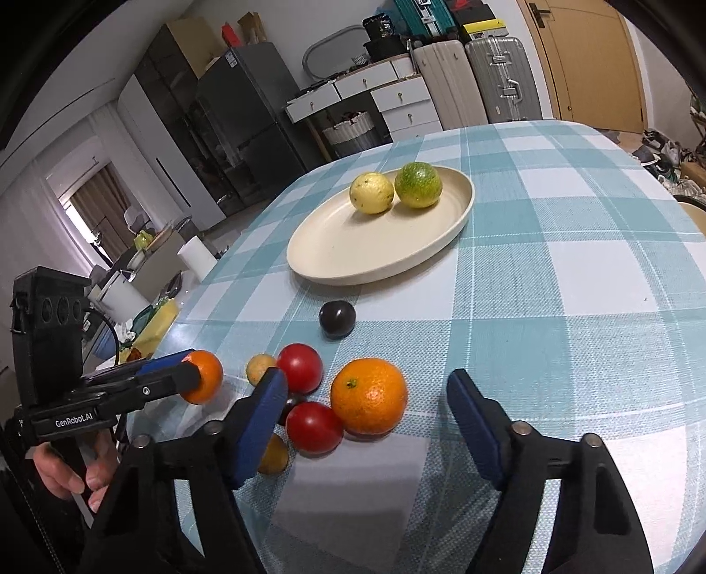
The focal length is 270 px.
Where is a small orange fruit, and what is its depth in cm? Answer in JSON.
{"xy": [369, 391], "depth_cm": 11.9}
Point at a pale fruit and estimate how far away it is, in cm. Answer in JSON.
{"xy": [371, 194], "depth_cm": 26.1}
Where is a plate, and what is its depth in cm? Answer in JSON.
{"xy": [339, 246], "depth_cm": 27.9}
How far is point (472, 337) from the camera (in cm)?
15.1
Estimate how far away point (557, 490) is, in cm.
7.6
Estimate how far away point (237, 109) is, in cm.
149.9
